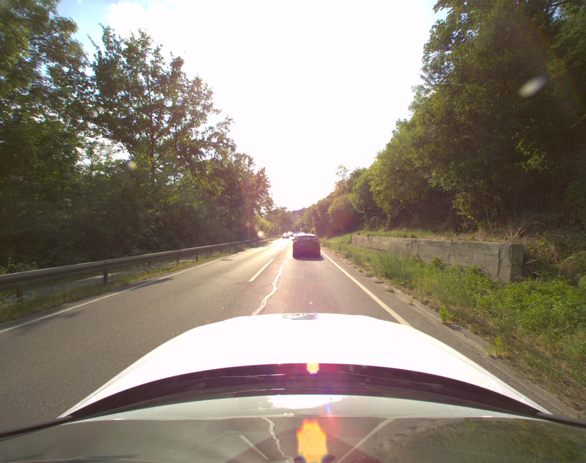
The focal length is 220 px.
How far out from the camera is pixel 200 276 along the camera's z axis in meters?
7.86

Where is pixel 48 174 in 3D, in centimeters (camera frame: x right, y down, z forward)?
(-896, -196, 789)

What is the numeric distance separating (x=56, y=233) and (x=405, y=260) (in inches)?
534

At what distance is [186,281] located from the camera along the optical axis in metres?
7.19

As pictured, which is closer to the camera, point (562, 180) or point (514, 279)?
point (514, 279)

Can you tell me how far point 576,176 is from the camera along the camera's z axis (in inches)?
198

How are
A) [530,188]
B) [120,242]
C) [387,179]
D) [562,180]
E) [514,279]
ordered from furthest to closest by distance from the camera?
[387,179] → [120,242] → [530,188] → [562,180] → [514,279]

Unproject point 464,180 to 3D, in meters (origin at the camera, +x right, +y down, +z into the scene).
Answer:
(5.87, -1.73, 7.69)

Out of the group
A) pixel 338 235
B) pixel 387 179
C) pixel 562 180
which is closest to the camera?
pixel 562 180

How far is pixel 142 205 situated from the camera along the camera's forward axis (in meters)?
11.9

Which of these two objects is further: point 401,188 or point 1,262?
point 401,188

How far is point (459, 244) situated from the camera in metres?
6.45

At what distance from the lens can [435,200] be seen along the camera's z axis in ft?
36.7

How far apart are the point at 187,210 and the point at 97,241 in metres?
8.49

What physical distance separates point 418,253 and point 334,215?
2562 centimetres

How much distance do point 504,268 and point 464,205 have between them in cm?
479

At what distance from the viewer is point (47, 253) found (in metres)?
8.33

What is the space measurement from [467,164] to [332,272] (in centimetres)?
546

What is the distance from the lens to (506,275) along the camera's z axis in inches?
188

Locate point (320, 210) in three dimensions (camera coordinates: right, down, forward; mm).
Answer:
(4589, -3795, 42314)

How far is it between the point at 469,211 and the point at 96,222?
1646 centimetres

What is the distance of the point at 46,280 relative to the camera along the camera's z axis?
5.03m

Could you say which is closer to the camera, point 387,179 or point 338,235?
point 387,179
